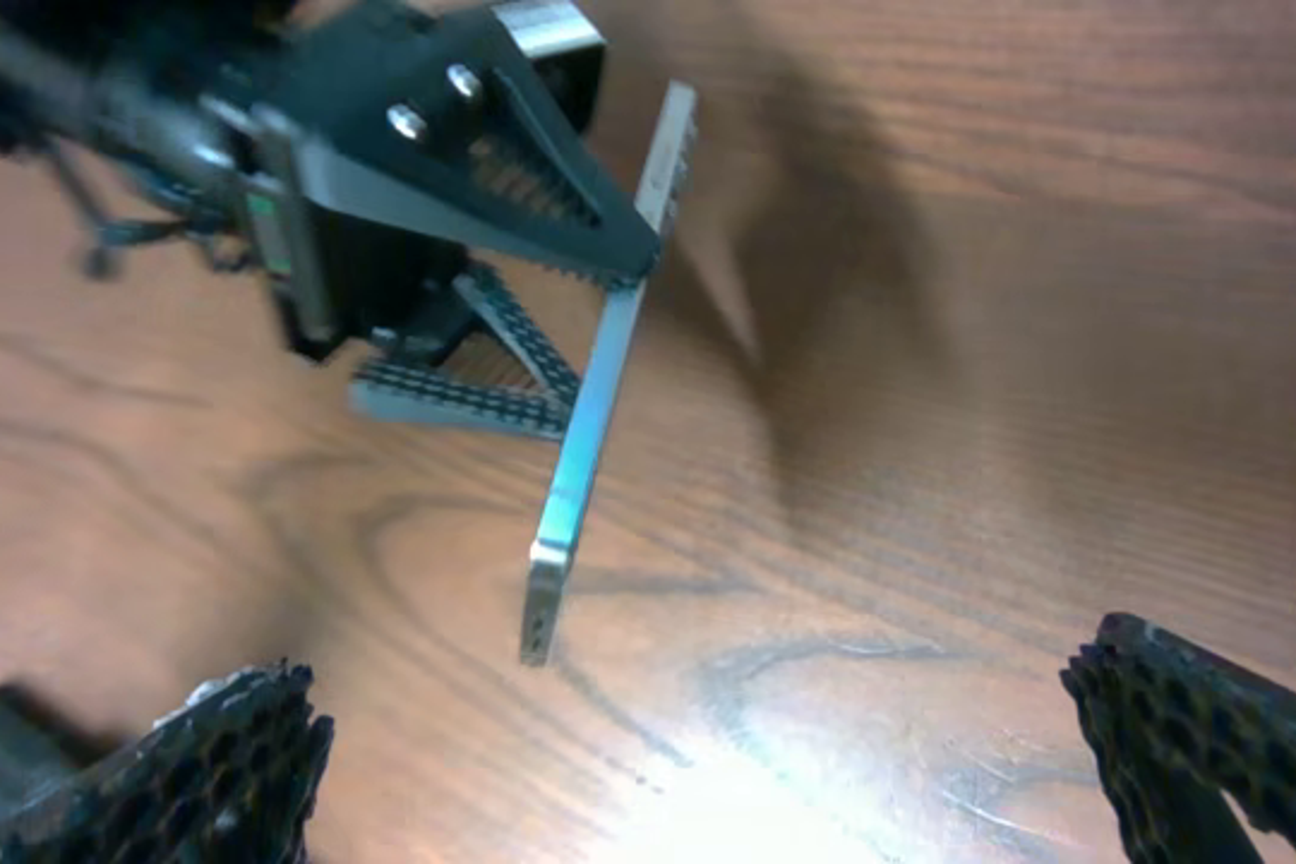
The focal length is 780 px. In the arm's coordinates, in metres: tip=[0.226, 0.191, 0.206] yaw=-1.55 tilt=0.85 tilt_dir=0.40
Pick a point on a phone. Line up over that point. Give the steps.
Phone: pixel (603, 385)
Where the gripper would land: (897, 709)
Error right in the image ≈ -0.037 m
Error up in the image ≈ 0.068 m
Image right, in the arm's axes = (cos(yaw), sin(yaw)) = (cos(-1.55), sin(-1.55)) = (0.021, -1.000)
Image up, in the arm's axes = (-sin(yaw), cos(yaw)) = (1.000, 0.021)
Move = error right × image right + error up × image up = -0.037 × (0.021, -1.000) + 0.068 × (1.000, 0.021) = (0.067, 0.038) m
Goal = tip + move = (0.226, 0.191) + (0.067, 0.038) = (0.293, 0.229) m
Distance to move = √(0.067² + 0.038²) = 0.077 m
Lined up to begin with (within 0.02 m)? 0.077 ≥ 0.02, so no
